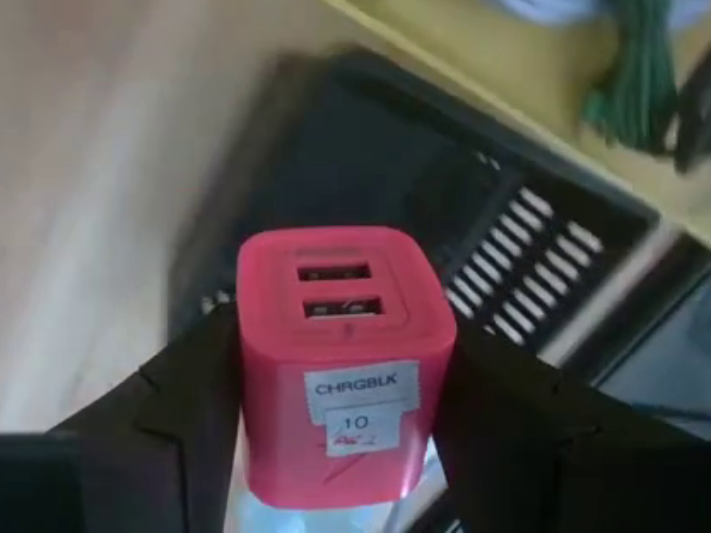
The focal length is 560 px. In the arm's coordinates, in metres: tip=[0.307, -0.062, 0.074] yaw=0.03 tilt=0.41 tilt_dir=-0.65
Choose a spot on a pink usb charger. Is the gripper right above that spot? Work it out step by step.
Pink usb charger: pixel (337, 364)
Going straight down, the gripper lands at: (332, 323)
Offset right in the picture ≈ -0.011 m
Offset up in the picture ≈ 0.016 m (as if seen from straight overhead; perspective puts the point's pixel below the landing spot)
Picture right, in the arm's axes = (cos(yaw), sin(yaw)) = (cos(0.03), sin(0.03)) = (1.000, 0.030)
Picture up, in the arm's axes = (-sin(yaw), cos(yaw)) = (-0.030, 1.000)
Move = offset right · picture right + offset up · picture up = -0.011 · (1.000, 0.030) + 0.016 · (-0.030, 1.000) = (-0.011, 0.016) m
New position = tip + move = (0.307, -0.062) + (-0.011, 0.016) = (0.296, -0.046) m
Length of the move = √((-0.011)² + 0.016²) = 0.019 m
Lined up (within 0.02 m)? 0.019 < 0.02, so yes
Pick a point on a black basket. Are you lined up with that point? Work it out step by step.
Black basket: pixel (414, 193)
Going straight down, the gripper lands at: (332, 323)
Offset right in the picture ≈ 0.075 m
Offset up in the picture ≈ -0.036 m (as if seen from straight overhead; perspective puts the point's pixel above the landing spot)
Picture right, in the arm's axes = (cos(yaw), sin(yaw)) = (cos(0.03), sin(0.03)) = (1.000, 0.030)
Picture up, in the arm's axes = (-sin(yaw), cos(yaw)) = (-0.030, 1.000)
Move = offset right · picture right + offset up · picture up = 0.075 · (1.000, 0.030) + (-0.036) · (-0.030, 1.000) = (0.076, -0.034) m
New position = tip + move = (0.307, -0.062) + (0.076, -0.034) = (0.383, -0.096) m
Length of the move = √(0.076² + (-0.034)²) = 0.083 m
Lined up (within 0.02 m)? 0.083 ≥ 0.02, so no
